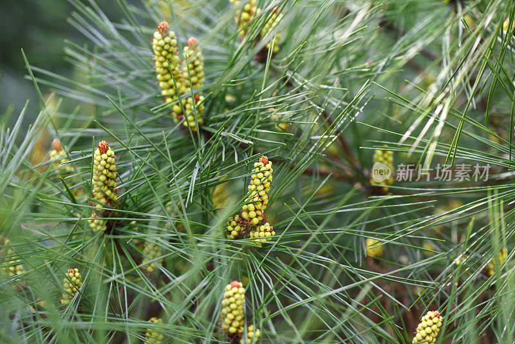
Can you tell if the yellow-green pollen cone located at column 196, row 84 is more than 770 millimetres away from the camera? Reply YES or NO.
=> NO.
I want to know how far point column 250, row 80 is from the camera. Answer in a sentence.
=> In this image, the depth of point column 250, row 80 is roughly 372 millimetres.
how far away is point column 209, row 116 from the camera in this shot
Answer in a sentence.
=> The distance from the camera to point column 209, row 116 is 359 millimetres.
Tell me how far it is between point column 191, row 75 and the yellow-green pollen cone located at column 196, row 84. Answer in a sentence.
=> Measured in 3D, the distance from point column 191, row 75 to the yellow-green pollen cone located at column 196, row 84 is 6 millimetres.
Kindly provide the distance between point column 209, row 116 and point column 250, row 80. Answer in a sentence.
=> distance from point column 209, row 116 to point column 250, row 80 is roughly 36 millimetres
